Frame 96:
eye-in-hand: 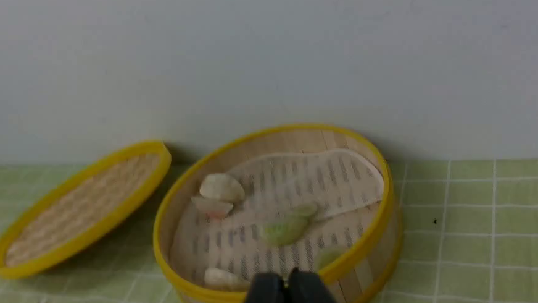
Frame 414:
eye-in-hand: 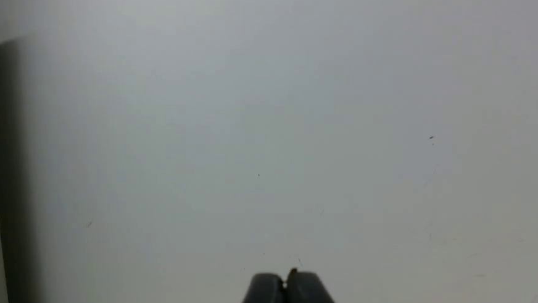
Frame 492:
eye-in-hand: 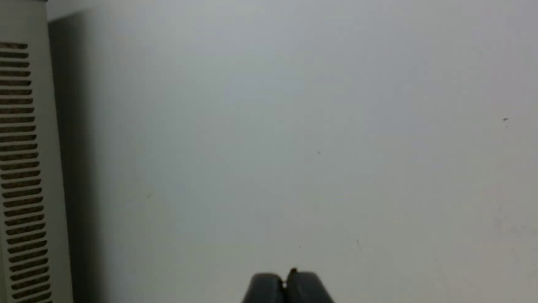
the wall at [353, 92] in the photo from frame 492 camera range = 73 cm.
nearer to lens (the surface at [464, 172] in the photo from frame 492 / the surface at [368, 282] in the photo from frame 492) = The surface at [464, 172] in the photo from frame 492.
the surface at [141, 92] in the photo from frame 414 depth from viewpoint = 90 cm.
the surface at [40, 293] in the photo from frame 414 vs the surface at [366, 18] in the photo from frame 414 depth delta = 47 cm.
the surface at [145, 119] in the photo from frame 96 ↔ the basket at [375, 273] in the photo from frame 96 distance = 40 cm.
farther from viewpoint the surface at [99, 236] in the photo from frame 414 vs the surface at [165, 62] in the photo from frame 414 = The surface at [99, 236] in the photo from frame 414.
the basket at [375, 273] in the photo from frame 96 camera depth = 52 cm.
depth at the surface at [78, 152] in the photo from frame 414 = 101 cm.
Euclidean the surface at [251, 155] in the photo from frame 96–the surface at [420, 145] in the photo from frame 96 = 20 cm.
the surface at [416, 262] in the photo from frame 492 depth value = 70 cm.
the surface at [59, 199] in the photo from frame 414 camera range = 106 cm.
